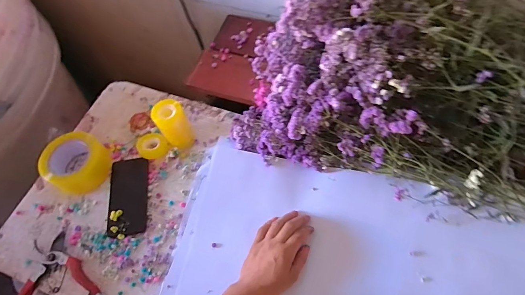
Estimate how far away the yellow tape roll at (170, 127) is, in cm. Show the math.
Opposite edges: (161, 100), (185, 148)
Physical size across the line of sight ≈ 11.1 cm
Size in the image = sqrt((185 - 161)^2 + (148 - 100)^2) = 54 px
Focal length ≈ 310 px
Depth = focal length * physical size / size in the image = 310 * 11.1 / 54 = 63.7 cm
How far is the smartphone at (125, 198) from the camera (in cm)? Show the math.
Opposite edges: (129, 159), (126, 237)
Physical size across the line of sight ≈ 15.5 cm
Size in the image = sqrt((129 - 126)^2 + (237 - 159)^2) = 78 px
Depth = focal length * physical size / size in the image = 310 * 15.5 / 78 = 61.6 cm
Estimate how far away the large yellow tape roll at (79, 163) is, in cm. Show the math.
Opposite edges: (37, 163), (111, 163)
Physical size across the line of sight ≈ 14.9 cm
Size in the image = 111 - 37 = 74 px
Depth = focal length * physical size / size in the image = 310 * 14.9 / 74 = 62.4 cm
